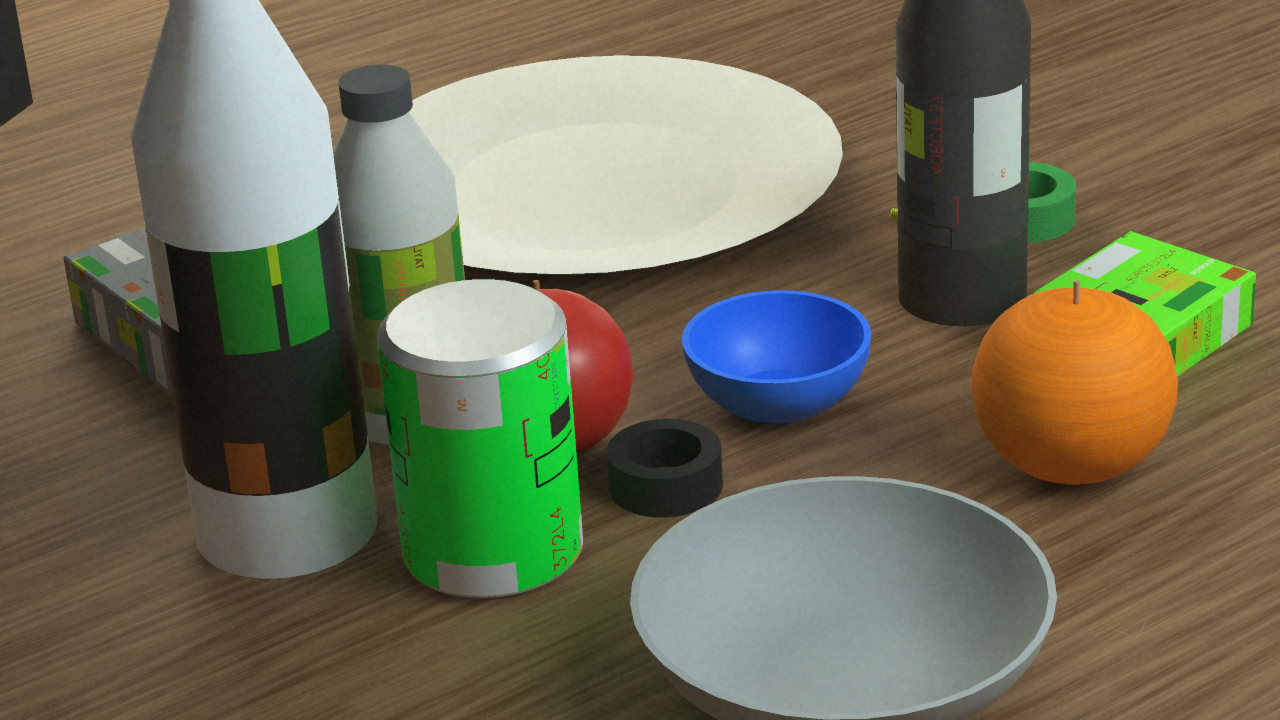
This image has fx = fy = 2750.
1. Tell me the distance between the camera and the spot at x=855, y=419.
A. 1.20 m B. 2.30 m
A
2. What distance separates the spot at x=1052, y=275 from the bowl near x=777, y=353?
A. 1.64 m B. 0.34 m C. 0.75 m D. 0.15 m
D
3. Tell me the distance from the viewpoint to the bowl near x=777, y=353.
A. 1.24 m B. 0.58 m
A
